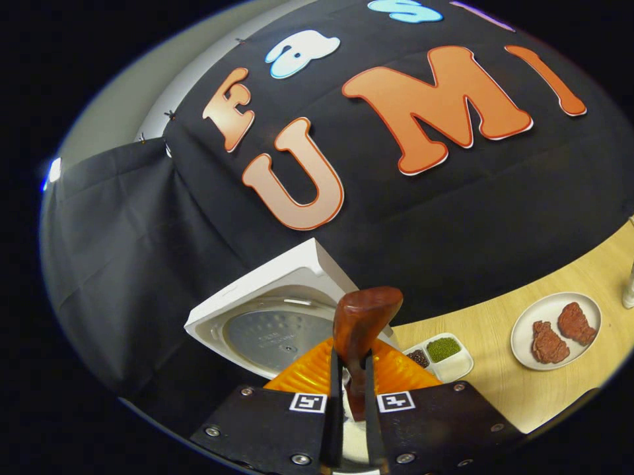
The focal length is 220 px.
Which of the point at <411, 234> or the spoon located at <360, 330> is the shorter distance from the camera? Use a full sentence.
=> Weighing the point at <411, 234> against the spoon located at <360, 330> for camera distance, the nearer is the spoon located at <360, 330>.
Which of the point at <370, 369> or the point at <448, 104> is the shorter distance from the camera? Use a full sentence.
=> Weighing the point at <370, 369> against the point at <448, 104> for camera distance, the nearer is the point at <370, 369>.
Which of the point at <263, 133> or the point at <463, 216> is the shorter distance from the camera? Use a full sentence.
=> Weighing the point at <263, 133> against the point at <463, 216> for camera distance, the nearer is the point at <463, 216>.
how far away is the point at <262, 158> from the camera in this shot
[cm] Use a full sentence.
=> The picture puts the point at <262, 158> at a depth of 55.6 centimeters.
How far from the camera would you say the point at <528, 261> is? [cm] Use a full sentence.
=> In this image, the depth of the point at <528, 261> is roughly 33.7 centimeters.
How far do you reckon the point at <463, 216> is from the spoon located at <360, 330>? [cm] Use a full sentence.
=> The real-world distance between the point at <463, 216> and the spoon located at <360, 330> is approximately 45.5 centimeters.
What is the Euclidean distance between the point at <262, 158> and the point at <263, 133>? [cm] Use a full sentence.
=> The point at <262, 158> and the point at <263, 133> sit about 8.5 centimeters from each other.
